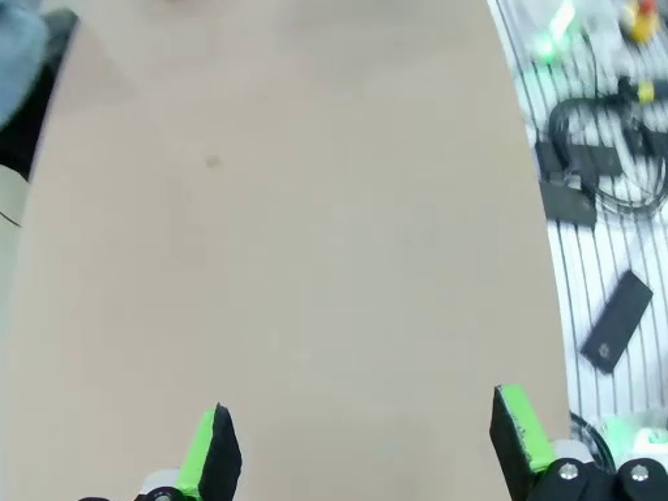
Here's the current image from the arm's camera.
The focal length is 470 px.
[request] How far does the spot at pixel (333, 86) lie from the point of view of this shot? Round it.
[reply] 53 centimeters
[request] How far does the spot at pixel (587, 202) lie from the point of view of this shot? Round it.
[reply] 63 centimeters
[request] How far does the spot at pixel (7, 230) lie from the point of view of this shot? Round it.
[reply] 143 centimeters
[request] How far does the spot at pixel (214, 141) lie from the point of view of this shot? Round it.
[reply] 51 centimeters
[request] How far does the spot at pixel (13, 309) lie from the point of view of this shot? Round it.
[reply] 45 centimeters
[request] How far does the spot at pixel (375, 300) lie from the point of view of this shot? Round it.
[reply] 45 centimeters
